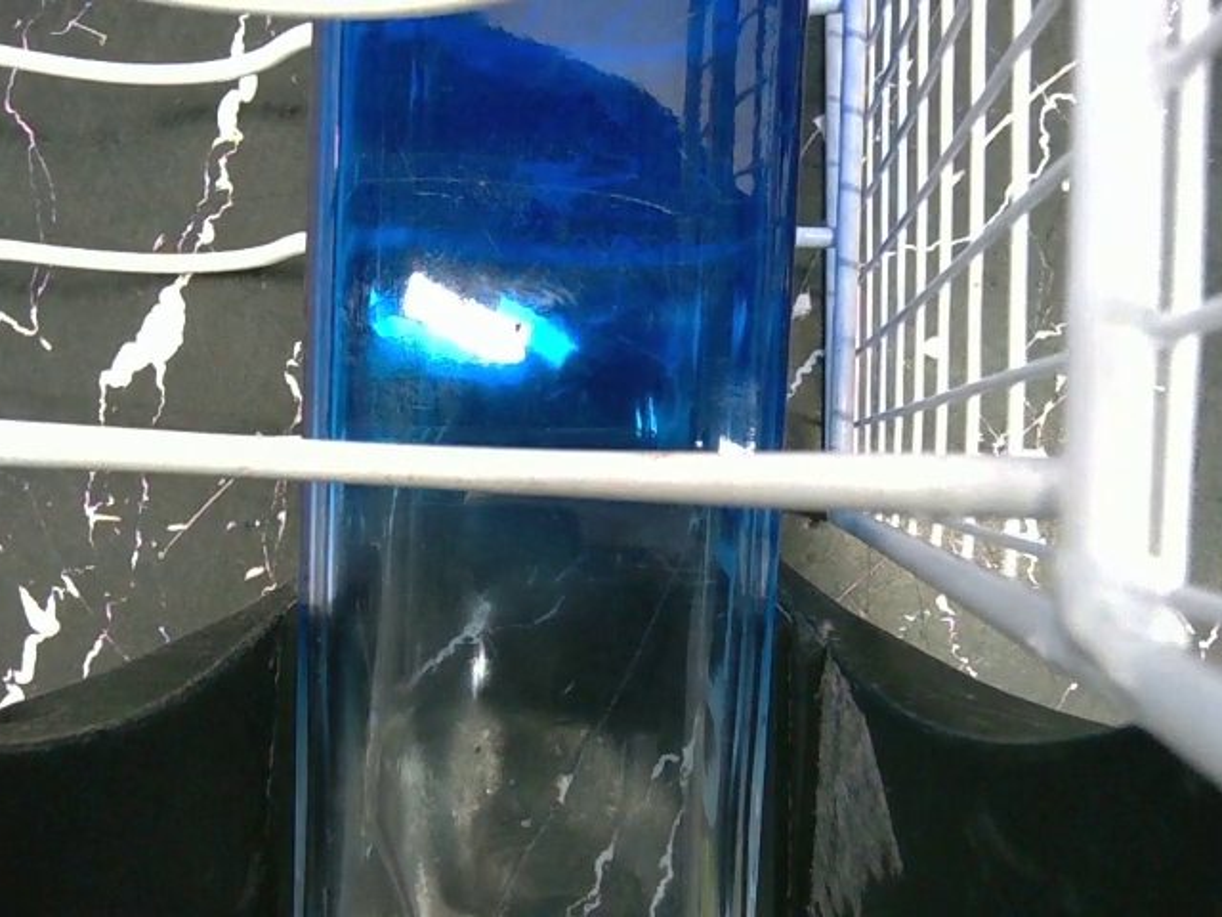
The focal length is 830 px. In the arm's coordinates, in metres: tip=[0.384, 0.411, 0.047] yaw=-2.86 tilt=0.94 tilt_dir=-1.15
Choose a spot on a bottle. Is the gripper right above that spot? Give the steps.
Bottle: at (550, 383)
Going straight down, the gripper lands at: (553, 565)
Error right in the picture ≈ 0.011 m
Error up in the picture ≈ 0.025 m
Picture right, in the arm's axes = (cos(yaw), sin(yaw)) = (cos(-2.86), sin(-2.86)) = (-0.961, -0.278)
Picture up, in the arm's axes = (-sin(yaw), cos(yaw)) = (0.278, -0.961)
Move = error right × picture right + error up × picture up = 0.011 × (-0.961, -0.278) + 0.025 × (0.278, -0.961) = (-0.004, -0.027) m
New position = tip + move = (0.384, 0.411) + (-0.004, -0.027) = (0.380, 0.384) m
Distance to move = √((-0.004)² + (-0.027)²) = 0.027 m
Lined up (within 0.02 m)? 0.027 ≥ 0.02, so no
